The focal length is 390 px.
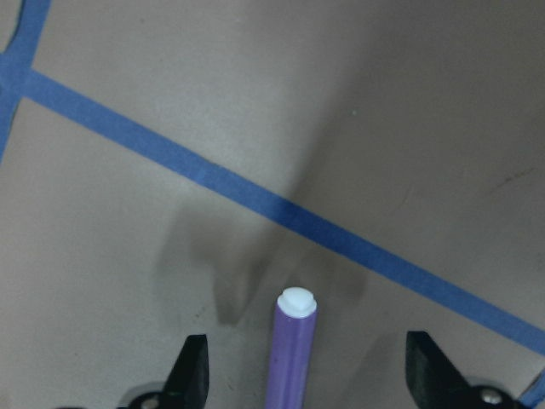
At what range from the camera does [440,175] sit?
0.143m

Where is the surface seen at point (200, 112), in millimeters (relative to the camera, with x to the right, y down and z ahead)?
(-26, -33, 137)

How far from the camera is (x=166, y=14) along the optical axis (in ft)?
0.420

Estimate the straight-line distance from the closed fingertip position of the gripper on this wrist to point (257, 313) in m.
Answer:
0.024

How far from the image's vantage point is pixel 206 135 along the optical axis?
5.50 inches

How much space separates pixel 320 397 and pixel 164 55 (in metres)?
0.153

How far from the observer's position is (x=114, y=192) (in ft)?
0.481

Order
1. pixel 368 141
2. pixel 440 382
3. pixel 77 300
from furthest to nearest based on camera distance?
1. pixel 77 300
2. pixel 368 141
3. pixel 440 382

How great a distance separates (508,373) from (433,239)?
74mm

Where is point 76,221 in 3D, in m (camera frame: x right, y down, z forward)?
(-0.076, 0.006, 0.150)

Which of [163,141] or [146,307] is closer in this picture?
[163,141]

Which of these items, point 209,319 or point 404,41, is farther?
point 209,319

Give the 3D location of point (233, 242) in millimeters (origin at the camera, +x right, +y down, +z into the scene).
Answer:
(-16, 14, 152)

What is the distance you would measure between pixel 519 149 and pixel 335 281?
82 mm

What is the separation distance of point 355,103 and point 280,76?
2.7 centimetres

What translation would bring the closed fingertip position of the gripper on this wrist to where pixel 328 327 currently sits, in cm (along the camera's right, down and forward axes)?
(1.0, -0.7, 0.3)

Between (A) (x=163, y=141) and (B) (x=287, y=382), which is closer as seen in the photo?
(A) (x=163, y=141)

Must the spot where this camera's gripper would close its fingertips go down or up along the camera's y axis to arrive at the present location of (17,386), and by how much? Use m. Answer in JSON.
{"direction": "down", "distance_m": 0.023}

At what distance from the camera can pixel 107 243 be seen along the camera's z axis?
153 millimetres

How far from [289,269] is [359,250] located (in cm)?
2.8

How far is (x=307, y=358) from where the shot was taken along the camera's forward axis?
0.160 metres

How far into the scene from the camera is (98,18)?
0.128 m

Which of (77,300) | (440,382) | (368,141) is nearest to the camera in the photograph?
(440,382)

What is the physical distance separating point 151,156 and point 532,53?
0.440 ft

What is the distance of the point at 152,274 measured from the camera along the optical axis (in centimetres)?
15.7

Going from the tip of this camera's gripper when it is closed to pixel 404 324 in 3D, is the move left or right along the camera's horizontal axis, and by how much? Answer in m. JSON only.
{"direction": "right", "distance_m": 0.041}

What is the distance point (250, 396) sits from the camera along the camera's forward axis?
0.175 metres
